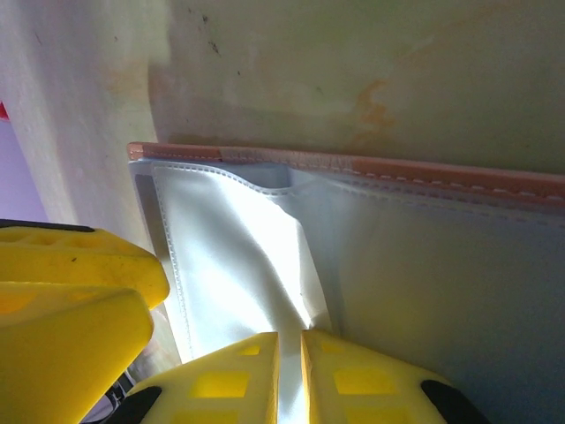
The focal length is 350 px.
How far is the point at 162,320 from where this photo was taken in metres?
0.219

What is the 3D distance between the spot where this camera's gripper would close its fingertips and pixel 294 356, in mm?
9

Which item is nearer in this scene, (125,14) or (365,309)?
(365,309)

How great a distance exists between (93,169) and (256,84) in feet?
0.591

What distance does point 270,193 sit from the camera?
8.2cm

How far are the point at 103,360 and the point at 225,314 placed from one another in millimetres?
45

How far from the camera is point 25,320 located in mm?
69

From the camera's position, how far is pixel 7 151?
0.514 m

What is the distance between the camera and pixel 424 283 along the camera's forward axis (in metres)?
0.064

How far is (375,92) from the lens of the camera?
60 millimetres

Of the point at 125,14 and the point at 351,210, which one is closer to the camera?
the point at 351,210

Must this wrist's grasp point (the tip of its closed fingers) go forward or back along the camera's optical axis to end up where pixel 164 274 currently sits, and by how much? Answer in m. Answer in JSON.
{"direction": "forward", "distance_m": 0.026}

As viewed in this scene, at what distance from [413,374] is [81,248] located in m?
0.104

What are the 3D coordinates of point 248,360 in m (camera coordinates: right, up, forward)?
(-0.008, -0.032, 0.073)

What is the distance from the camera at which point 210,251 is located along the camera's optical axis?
11.3 centimetres

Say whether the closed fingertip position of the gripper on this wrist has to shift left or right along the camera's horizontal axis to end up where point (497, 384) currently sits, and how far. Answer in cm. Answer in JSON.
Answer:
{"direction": "right", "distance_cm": 3.6}

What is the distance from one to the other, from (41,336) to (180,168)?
0.186ft

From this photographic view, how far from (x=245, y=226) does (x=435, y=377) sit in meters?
0.056

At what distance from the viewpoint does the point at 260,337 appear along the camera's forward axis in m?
0.084

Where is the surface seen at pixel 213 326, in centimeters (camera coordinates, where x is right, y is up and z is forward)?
(-2.7, -4.3, 12.9)

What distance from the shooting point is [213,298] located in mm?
121

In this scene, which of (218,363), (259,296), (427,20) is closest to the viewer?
(427,20)

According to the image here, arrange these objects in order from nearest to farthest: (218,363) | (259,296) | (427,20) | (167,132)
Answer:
1. (427,20)
2. (218,363)
3. (259,296)
4. (167,132)

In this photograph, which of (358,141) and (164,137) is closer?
(358,141)

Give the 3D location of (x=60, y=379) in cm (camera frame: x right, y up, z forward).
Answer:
(-4.8, -3.5, 7.2)

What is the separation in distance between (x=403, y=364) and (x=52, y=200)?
1.466ft

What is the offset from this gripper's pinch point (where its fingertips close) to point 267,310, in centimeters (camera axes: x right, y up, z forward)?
(-0.7, 0.8, 0.8)
